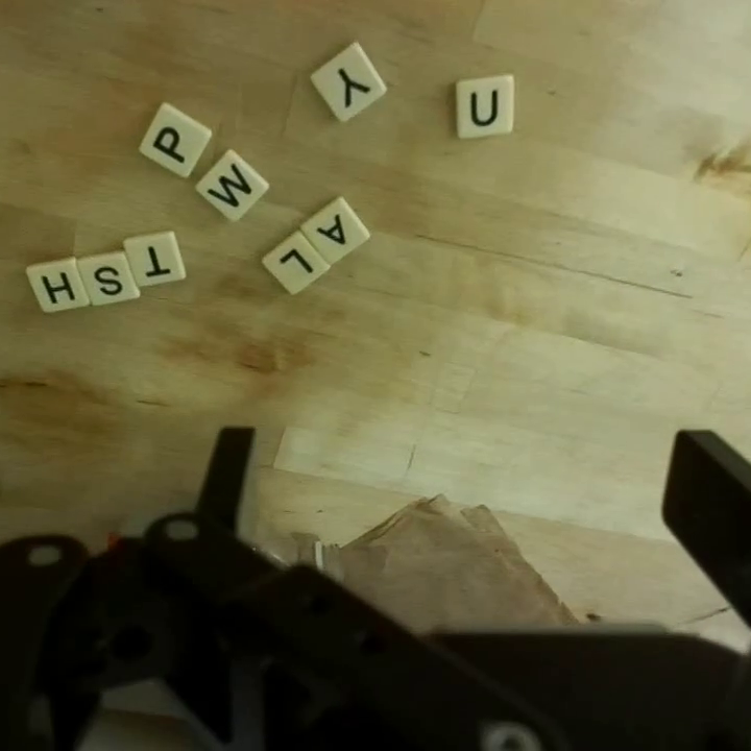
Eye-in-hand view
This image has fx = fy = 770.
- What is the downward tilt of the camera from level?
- 57°
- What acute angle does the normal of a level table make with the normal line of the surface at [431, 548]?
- 3°
